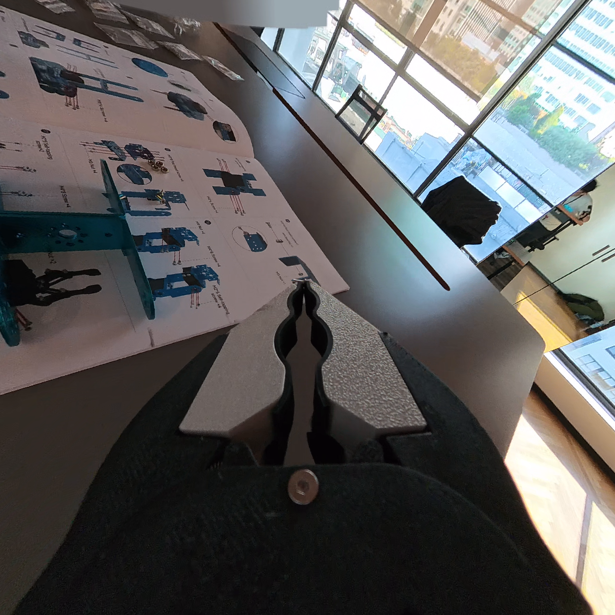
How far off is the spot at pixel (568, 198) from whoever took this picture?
The camera is 242.9 centimeters from the spot at pixel (568, 198).

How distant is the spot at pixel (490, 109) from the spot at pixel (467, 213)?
Roughly 131.8 centimeters.

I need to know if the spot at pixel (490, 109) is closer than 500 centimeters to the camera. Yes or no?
Yes.

